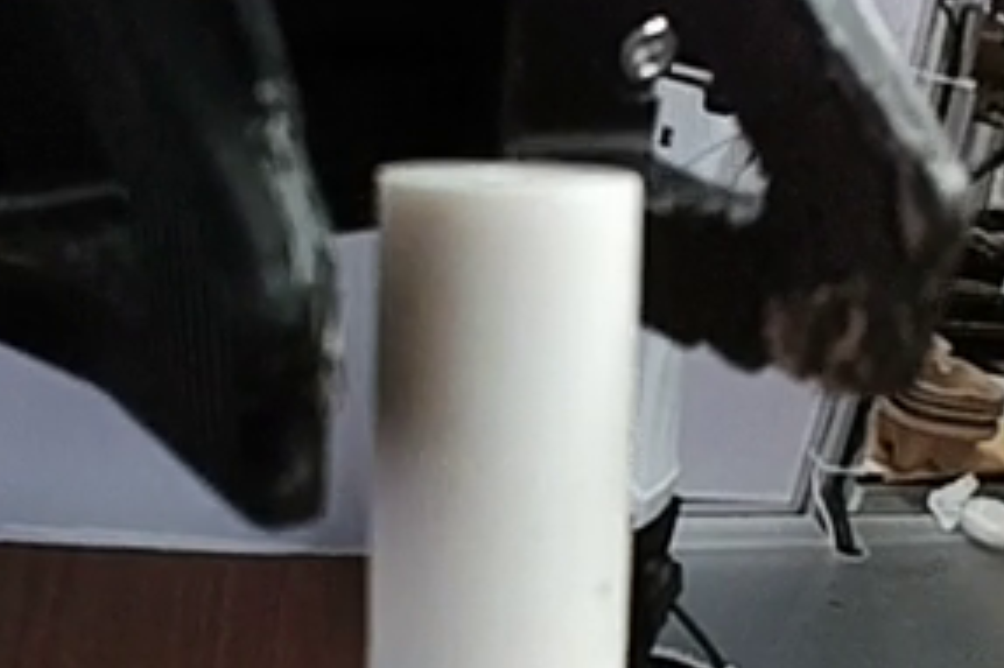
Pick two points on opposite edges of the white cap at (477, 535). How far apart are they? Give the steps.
Real size ≈ 1.4 cm
Edge pixels: (374, 532), (626, 540)
Size in pixels = √((626 - 374)² + (540 - 532)²) = 252 px
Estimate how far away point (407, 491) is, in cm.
6.3
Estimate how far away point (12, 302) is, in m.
0.09
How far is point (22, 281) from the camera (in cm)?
9.1
